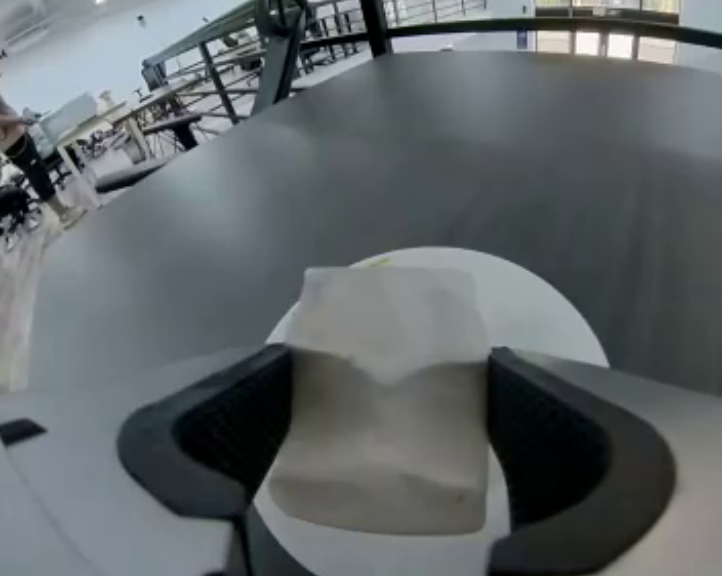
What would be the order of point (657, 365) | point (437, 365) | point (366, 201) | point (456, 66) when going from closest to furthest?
1. point (437, 365)
2. point (657, 365)
3. point (366, 201)
4. point (456, 66)

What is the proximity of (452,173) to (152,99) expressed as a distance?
161.1 cm

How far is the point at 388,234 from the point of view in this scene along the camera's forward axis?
21.9 centimetres

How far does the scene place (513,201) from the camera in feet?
0.683

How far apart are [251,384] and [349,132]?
0.344m

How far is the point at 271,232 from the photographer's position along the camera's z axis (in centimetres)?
25.2

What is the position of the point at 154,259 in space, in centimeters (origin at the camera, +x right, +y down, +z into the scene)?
(-19.0, -1.8, 26.7)

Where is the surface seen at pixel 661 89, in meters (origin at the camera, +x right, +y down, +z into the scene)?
(0.433, -0.255, 0.262)

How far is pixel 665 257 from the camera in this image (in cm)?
14.3

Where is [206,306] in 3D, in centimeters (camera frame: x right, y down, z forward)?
(-10.8, 1.6, 21.5)

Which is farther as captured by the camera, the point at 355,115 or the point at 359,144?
the point at 355,115

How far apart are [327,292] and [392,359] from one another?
3.1 cm

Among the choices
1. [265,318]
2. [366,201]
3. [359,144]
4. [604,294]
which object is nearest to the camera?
[604,294]

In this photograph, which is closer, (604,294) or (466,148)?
(604,294)

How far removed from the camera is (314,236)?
23.6 cm

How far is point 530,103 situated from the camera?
1.002ft

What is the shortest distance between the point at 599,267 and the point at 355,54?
5.128 metres

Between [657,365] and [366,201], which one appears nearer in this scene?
[657,365]

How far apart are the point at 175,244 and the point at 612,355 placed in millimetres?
336

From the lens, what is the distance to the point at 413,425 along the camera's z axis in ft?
0.304

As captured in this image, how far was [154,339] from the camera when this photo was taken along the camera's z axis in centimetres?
20.5

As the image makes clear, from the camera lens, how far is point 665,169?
18.2cm

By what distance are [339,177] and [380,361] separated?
0.747ft
